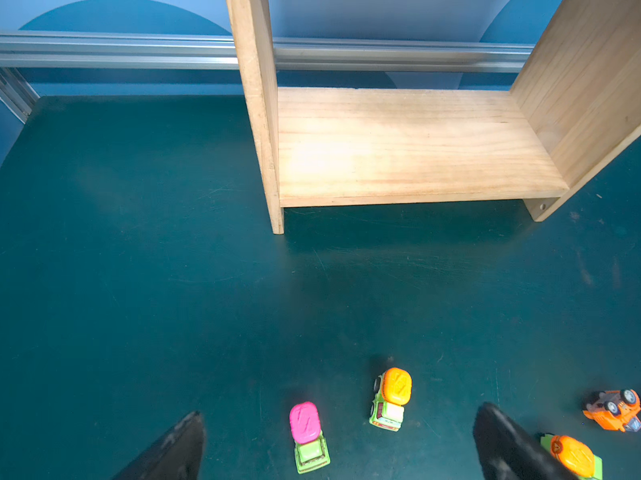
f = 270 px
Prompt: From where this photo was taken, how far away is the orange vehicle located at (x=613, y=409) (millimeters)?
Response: 238mm

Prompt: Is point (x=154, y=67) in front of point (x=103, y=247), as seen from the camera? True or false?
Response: False

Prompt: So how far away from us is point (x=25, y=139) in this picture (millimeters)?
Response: 434mm

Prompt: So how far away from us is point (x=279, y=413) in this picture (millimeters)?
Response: 254mm

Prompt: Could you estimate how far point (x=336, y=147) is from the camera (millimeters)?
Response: 359mm

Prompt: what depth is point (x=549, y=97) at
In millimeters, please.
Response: 369mm

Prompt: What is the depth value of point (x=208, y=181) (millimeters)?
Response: 405mm

